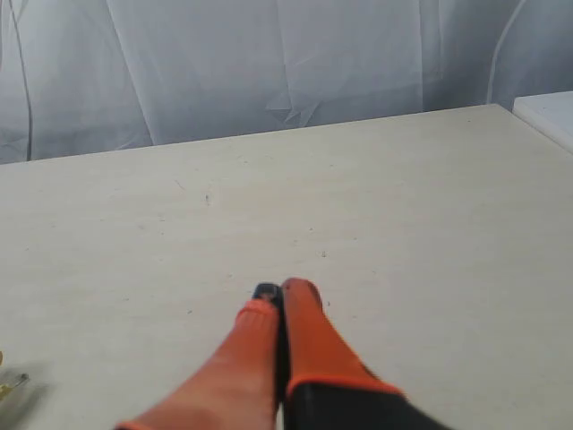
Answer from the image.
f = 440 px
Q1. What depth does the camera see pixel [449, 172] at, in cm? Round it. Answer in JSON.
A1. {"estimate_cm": 52}

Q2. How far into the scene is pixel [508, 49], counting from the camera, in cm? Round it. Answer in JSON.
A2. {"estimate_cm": 71}

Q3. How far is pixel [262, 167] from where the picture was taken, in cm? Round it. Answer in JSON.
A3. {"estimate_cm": 58}

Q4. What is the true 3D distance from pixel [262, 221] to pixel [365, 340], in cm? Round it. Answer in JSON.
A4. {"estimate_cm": 19}

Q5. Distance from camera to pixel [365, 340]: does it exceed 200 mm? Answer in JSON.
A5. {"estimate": true}

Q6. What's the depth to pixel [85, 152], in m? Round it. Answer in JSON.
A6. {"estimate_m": 0.78}

